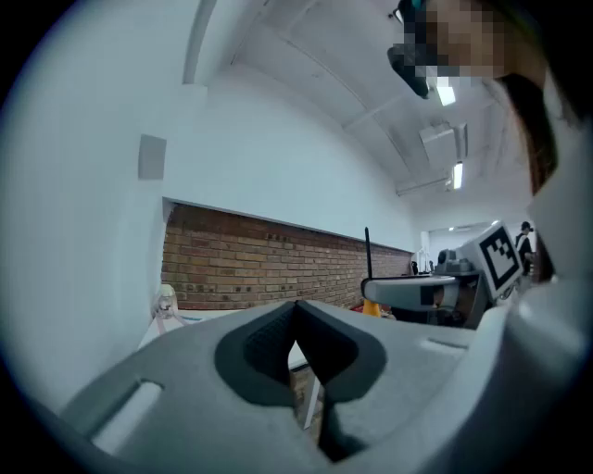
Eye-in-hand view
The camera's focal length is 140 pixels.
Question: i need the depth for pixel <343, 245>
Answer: About 1.67 metres from the camera.

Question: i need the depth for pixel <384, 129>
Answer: About 1.75 metres from the camera.

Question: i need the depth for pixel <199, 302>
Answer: About 0.77 metres from the camera.

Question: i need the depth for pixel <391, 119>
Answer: About 1.66 metres from the camera.

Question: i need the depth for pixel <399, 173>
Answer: About 2.80 metres from the camera.

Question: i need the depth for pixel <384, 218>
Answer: About 2.28 metres from the camera.

